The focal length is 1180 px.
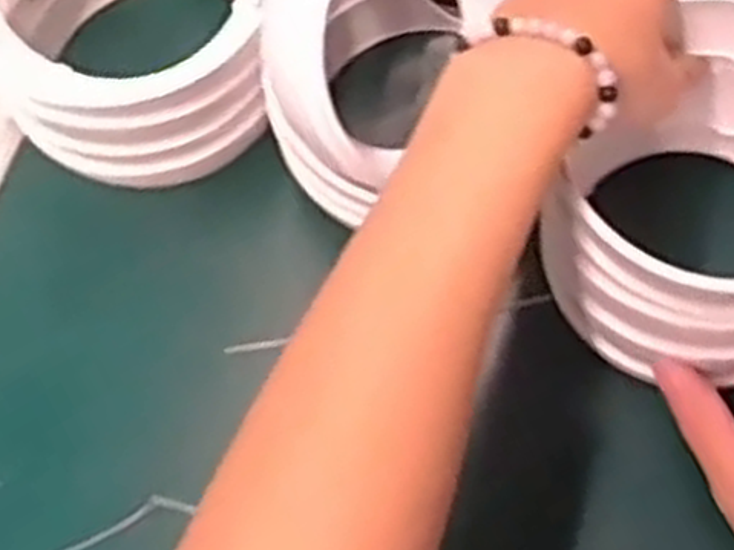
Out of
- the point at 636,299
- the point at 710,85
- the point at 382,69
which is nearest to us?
the point at 636,299

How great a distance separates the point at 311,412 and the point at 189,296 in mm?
200

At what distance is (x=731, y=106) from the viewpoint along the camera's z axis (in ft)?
1.48

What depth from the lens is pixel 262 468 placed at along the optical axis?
0.972 feet

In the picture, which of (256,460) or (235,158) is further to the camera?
(235,158)

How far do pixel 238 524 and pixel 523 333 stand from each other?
7.74 inches

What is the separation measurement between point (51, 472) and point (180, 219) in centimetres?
10.6

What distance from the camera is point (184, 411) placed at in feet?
1.57

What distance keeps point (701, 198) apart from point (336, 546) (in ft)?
0.88

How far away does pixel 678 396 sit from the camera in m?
0.41

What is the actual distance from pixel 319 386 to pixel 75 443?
0.654 feet

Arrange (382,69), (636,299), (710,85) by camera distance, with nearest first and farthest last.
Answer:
(636,299), (710,85), (382,69)

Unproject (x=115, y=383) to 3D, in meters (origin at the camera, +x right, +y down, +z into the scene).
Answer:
(-0.095, 0.040, 0.485)

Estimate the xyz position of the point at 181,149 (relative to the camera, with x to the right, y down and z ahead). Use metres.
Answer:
(-0.073, -0.051, 0.486)

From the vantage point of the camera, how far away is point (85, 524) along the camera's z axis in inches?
18.60

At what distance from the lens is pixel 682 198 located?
0.49m

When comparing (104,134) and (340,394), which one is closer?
(340,394)

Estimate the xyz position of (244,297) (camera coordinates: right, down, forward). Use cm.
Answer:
(-4.7, 0.8, 48.7)

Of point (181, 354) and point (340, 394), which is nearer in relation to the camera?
point (340, 394)

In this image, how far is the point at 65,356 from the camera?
1.610 ft

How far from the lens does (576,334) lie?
0.45 m

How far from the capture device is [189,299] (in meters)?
0.49
